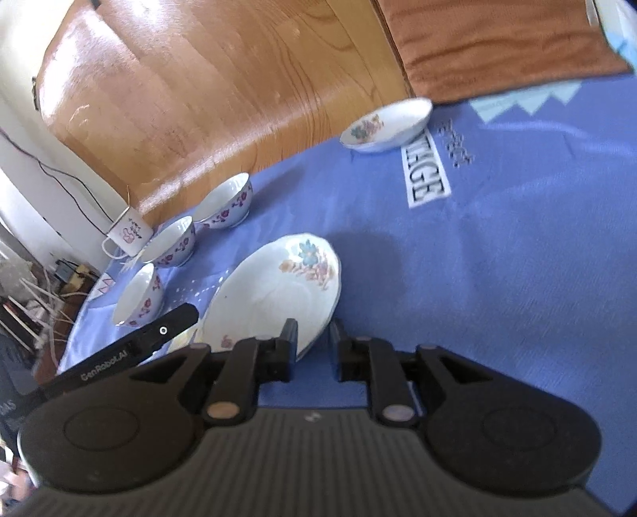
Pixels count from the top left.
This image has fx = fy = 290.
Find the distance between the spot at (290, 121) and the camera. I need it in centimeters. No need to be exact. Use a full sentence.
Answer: From where the picture was taken, the spot at (290, 121) is about 46 cm away.
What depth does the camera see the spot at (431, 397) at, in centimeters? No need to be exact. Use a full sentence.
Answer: The distance between the lens and the spot at (431, 397) is 7 cm.
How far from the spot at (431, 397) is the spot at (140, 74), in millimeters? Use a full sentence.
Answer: Measured in 3D, the distance from the spot at (140, 74) to the spot at (431, 397) is 621 mm.
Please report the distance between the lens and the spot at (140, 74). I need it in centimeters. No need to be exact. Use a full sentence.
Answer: Relative to the camera, the spot at (140, 74) sits at a depth of 41 cm.
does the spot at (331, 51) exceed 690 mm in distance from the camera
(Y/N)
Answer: N
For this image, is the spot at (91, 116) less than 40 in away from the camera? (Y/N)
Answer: Y
